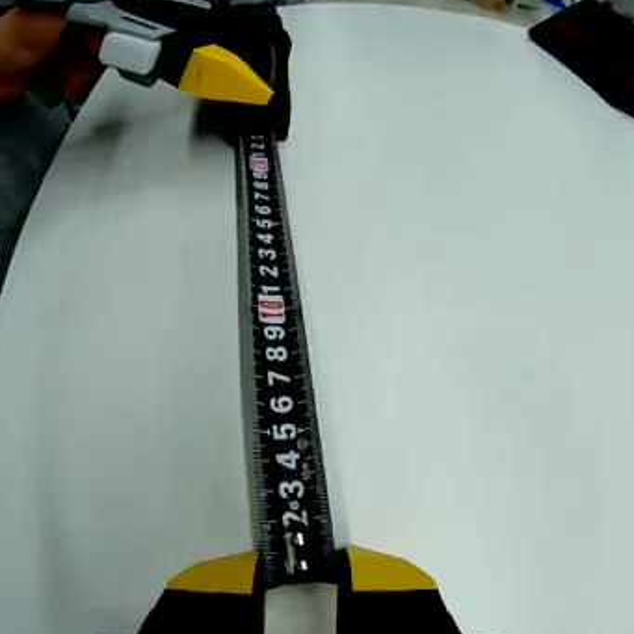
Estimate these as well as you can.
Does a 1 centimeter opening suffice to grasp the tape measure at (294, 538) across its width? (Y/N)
N
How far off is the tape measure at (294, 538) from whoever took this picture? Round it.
4 inches
